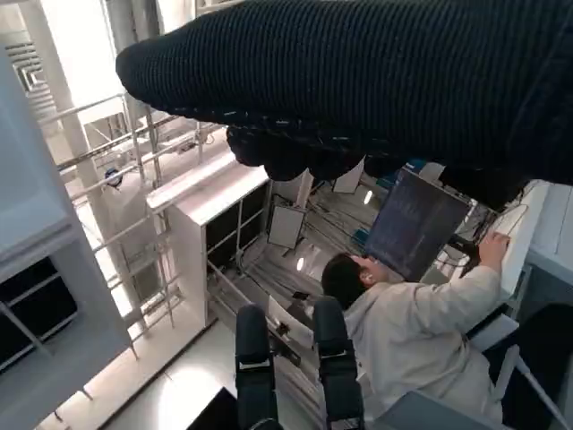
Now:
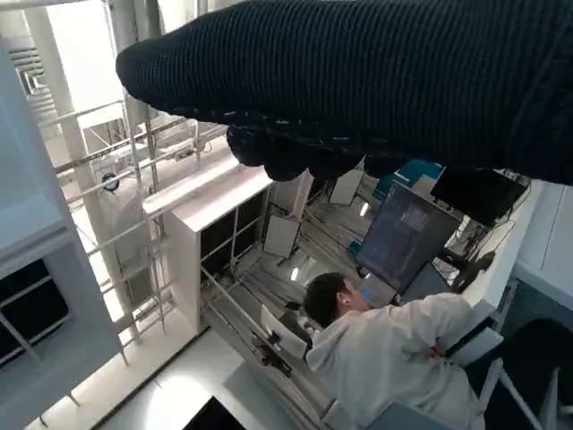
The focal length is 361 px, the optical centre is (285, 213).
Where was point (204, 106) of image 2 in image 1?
on the gripper
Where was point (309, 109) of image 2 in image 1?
on the gripper
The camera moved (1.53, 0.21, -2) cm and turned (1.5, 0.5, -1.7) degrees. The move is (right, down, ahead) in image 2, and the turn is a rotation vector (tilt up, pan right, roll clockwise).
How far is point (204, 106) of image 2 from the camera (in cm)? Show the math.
Match in image 1: it moves with the camera, so can't triangulate
Depth ≈ 8.3 cm
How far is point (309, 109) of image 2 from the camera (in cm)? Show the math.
Match in image 1: it moves with the camera, so can't triangulate
Depth ≈ 7.0 cm
